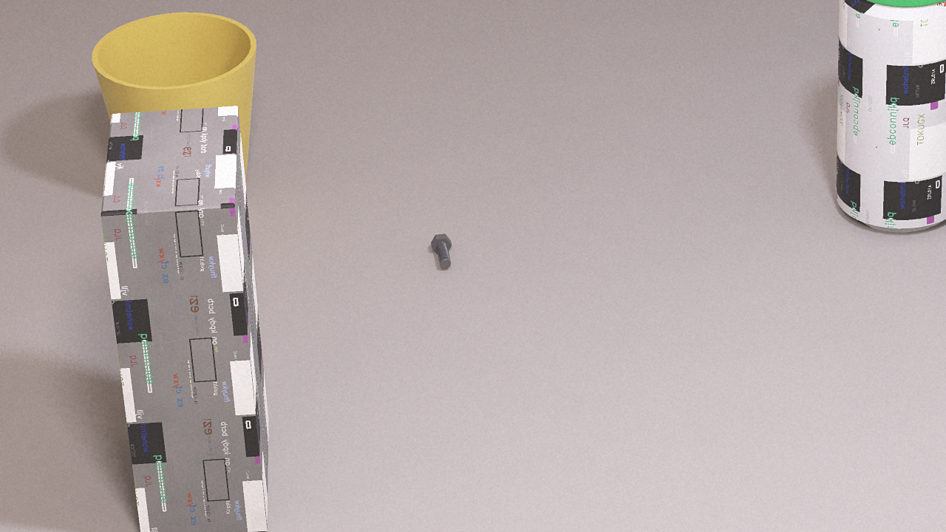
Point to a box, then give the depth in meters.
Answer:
(187, 319), 1.419 meters

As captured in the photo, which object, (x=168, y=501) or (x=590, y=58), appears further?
(x=590, y=58)

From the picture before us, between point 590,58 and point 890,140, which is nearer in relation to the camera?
point 890,140

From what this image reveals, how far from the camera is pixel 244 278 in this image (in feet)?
4.70

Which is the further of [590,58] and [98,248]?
[590,58]

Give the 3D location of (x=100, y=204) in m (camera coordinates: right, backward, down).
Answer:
(-0.206, -1.750, -0.034)

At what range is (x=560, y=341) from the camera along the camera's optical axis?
161.0cm

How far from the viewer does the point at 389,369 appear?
5.233 feet

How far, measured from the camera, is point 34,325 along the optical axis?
1.65m

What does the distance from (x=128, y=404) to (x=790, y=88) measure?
0.54 meters

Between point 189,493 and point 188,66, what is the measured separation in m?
0.36

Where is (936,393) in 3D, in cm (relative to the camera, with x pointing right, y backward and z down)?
(22.7, -155.4, 6.2)

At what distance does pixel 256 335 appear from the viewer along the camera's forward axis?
150.2 cm

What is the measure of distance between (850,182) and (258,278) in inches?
12.49

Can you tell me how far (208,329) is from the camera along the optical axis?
1422mm

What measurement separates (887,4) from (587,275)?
211mm

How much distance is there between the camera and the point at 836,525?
146.6 centimetres

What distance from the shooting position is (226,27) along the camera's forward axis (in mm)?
1740
